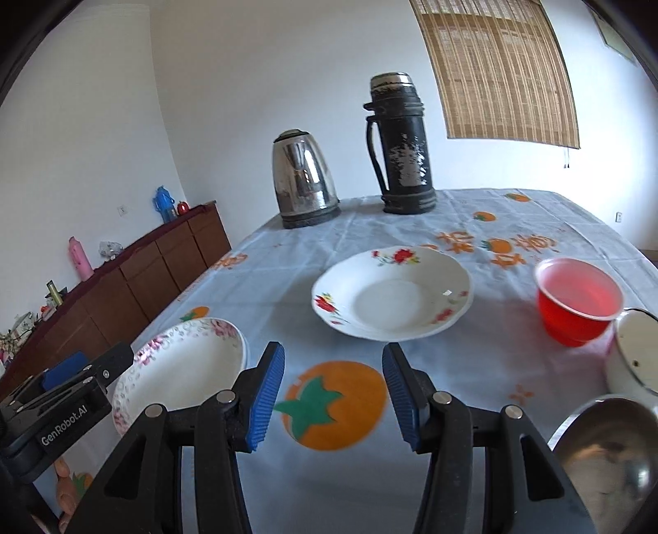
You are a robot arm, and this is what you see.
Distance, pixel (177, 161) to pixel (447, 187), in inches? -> ~103.1 inches
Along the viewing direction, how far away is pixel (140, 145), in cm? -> ~167.6 centimetres
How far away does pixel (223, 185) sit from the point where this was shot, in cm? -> ~213.8 centimetres
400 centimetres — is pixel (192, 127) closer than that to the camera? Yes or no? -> yes
